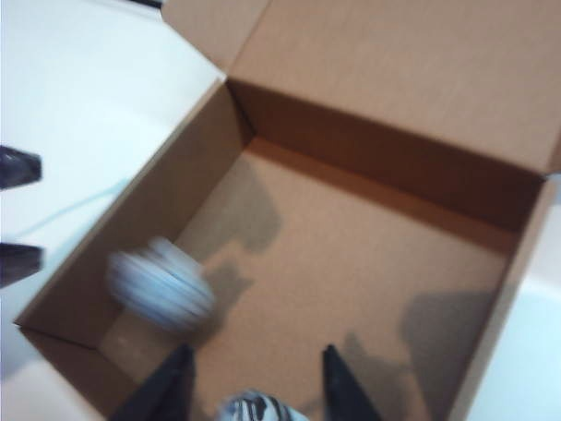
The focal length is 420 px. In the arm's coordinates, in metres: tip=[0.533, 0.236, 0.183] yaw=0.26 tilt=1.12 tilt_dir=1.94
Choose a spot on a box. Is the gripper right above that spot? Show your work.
Box: at (355, 189)
Spot straight below the gripper: (346, 420)
Gap right in the image ~ 0.011 m
Gap up in the image ~ 0.136 m
Image right, in the arm's axes = (cos(yaw), sin(yaw)) = (cos(0.26), sin(0.26)) = (0.966, 0.257)
Image up, in the arm's axes = (-sin(yaw), cos(yaw)) = (-0.257, 0.966)
Move = gap right * image right + gap up * image up = 0.011 * (0.966, 0.257) + 0.136 * (-0.257, 0.966) = (-0.024, 0.134) m
New position = tip + move = (0.533, 0.236) + (-0.024, 0.134) = (0.509, 0.370) m
Length of the move = sqrt((-0.024)**2 + 0.134**2) = 0.136 m
Lined up (within 0.02 m)? 0.136 >= 0.02, so no
